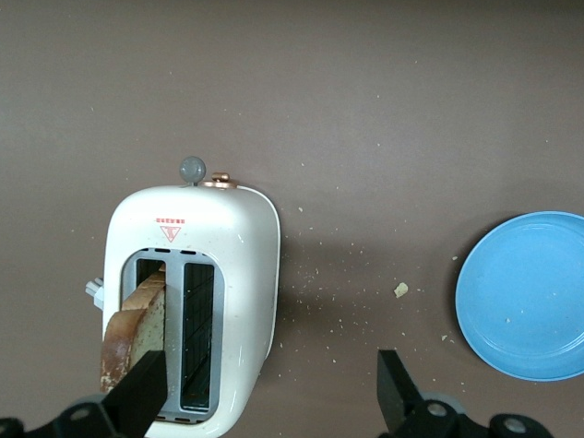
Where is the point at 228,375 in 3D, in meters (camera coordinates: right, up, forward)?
(-0.053, -0.130, 0.293)

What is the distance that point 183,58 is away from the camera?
44.2cm

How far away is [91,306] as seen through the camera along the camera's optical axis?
0.478 meters

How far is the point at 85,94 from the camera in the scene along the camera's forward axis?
457 mm

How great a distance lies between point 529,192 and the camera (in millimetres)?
418

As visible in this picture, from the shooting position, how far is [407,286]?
17.25 inches

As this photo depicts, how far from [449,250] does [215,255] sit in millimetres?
291

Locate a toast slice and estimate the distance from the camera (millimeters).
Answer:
(131, 325), 249 millimeters

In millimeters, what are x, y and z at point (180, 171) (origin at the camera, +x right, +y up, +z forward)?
(-100, 42, 322)

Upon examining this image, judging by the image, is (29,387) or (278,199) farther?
(29,387)

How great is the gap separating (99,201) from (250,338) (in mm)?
299

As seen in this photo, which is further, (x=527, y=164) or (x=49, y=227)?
(x=49, y=227)

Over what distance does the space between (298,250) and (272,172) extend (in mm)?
101

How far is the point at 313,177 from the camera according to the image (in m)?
0.439

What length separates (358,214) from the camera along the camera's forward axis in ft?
1.435

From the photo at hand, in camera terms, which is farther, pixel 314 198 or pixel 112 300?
pixel 314 198

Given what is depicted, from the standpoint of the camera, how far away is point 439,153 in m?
0.424

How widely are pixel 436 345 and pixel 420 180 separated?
206 millimetres
